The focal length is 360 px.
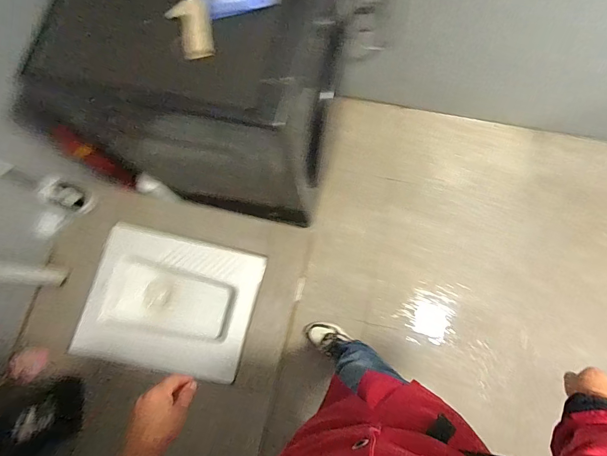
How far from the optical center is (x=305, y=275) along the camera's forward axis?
1.454m

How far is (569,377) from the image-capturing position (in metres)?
0.593

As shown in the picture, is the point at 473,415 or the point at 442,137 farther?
the point at 442,137

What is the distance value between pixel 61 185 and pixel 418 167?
4.442 feet

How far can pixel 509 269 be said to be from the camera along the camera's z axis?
56.11 inches

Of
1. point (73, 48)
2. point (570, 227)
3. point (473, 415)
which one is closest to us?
point (73, 48)

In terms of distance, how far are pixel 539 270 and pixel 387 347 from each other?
2.306 ft

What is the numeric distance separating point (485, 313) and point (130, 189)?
1.465m

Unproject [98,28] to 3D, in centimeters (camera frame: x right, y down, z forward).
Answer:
(-51.1, -50.4, 95.9)

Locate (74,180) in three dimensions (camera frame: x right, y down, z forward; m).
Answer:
(-0.777, -0.164, 1.319)

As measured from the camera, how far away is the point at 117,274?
1421 millimetres

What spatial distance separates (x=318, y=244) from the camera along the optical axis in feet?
4.857

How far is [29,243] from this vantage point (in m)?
1.312

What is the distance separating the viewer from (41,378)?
124.7cm

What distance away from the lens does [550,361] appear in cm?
134.8

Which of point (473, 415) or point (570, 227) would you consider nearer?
point (473, 415)

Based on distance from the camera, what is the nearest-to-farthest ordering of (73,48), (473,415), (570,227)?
(73,48)
(473,415)
(570,227)

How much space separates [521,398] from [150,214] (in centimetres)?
159.9

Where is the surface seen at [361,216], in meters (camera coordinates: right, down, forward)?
(0.257, -0.049, 1.528)

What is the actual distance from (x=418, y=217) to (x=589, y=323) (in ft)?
2.647

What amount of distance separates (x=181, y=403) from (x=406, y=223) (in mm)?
1174

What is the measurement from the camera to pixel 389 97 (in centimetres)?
164.1
